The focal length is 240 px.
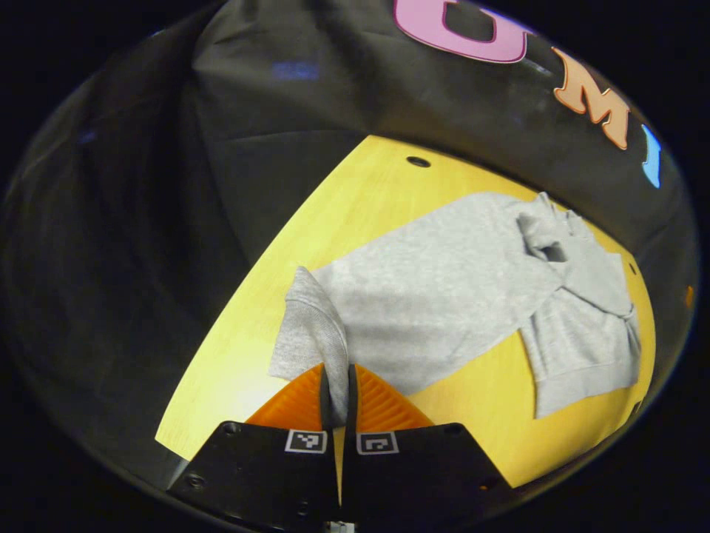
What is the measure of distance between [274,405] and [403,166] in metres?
0.478

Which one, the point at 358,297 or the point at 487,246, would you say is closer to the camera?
the point at 358,297

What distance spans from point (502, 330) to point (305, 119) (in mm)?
600

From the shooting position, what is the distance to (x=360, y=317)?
0.208 m

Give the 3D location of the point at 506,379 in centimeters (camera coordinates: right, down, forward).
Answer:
(15.2, 12.3, 17.3)

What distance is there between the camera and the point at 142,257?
0.312 meters

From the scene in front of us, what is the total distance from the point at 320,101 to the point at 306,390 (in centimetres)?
60.5

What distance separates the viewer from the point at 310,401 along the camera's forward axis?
93 millimetres

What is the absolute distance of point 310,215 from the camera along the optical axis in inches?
12.03

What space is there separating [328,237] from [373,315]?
12.4 cm

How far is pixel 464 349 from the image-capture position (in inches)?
7.51

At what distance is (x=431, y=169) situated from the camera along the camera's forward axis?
0.440m

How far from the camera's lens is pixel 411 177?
1.320ft

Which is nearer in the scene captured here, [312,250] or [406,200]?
[312,250]

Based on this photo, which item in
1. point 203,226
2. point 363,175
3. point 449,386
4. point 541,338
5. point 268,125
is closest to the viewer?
point 449,386

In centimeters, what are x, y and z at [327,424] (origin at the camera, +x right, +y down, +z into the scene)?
(-1.0, 7.2, 7.5)

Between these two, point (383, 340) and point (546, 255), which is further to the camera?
point (546, 255)

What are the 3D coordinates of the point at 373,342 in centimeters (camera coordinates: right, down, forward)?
(1.7, 7.3, 19.2)

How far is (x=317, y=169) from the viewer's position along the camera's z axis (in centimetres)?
58.7

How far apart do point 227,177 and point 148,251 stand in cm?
31.4

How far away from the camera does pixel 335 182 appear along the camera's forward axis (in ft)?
1.199

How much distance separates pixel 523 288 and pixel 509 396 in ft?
0.485

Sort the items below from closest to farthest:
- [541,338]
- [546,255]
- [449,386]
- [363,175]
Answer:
[449,386]
[541,338]
[546,255]
[363,175]
